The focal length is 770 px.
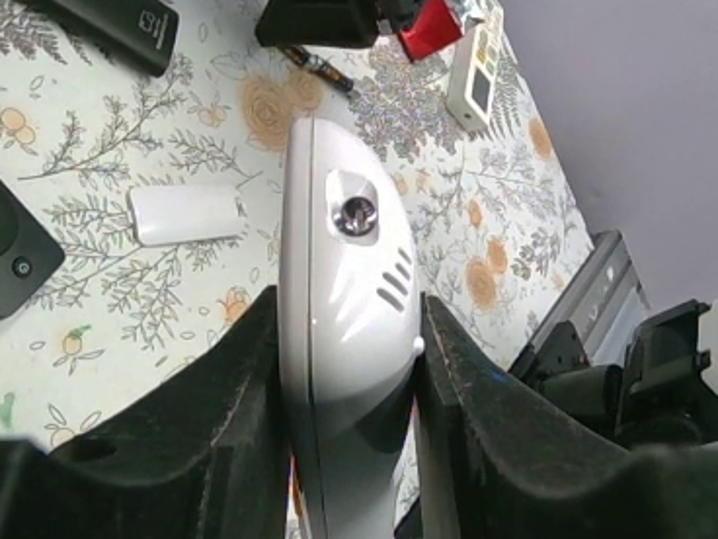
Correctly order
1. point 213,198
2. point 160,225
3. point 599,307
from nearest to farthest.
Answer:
point 160,225 < point 213,198 < point 599,307

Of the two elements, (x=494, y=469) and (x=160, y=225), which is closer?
(x=494, y=469)

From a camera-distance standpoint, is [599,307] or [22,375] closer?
[22,375]

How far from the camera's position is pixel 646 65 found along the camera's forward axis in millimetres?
708

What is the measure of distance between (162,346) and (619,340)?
53.2 centimetres

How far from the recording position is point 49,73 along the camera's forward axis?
0.322 metres

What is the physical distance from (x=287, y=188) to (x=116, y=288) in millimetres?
237

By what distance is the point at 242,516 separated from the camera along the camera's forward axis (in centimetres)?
8.2

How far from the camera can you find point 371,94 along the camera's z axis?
1.675 feet

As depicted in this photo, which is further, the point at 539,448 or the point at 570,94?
the point at 570,94

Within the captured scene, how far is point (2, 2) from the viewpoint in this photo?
31.1 cm

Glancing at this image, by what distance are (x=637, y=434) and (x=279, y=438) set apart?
0.437m

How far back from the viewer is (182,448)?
0.076m

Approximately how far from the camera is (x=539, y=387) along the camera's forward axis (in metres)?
0.573

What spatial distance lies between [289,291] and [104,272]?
0.242m

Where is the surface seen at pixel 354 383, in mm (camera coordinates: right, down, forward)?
(-1, 15, 100)

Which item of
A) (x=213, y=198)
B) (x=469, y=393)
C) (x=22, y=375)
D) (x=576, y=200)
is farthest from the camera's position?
(x=576, y=200)

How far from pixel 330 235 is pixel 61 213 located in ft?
0.798

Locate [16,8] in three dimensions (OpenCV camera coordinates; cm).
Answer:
(-14.5, -11.0, 31.6)

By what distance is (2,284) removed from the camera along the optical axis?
0.275 meters

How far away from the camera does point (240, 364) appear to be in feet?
0.342

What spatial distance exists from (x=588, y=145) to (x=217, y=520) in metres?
0.756

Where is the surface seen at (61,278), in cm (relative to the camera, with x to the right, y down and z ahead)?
(-11.9, 0.3, 30.7)
